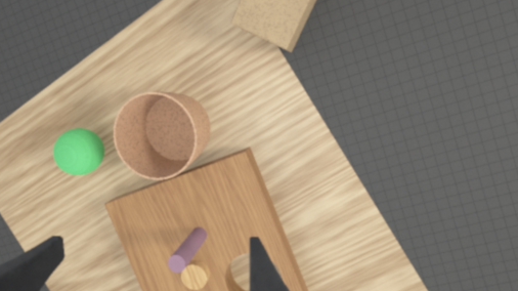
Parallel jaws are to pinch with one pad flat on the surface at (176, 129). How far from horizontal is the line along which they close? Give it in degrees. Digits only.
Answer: 90
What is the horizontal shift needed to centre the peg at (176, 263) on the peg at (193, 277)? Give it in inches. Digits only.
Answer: 1.3
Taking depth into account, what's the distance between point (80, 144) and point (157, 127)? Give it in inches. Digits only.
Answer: 2.4
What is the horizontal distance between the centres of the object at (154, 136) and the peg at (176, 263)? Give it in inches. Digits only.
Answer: 3.5
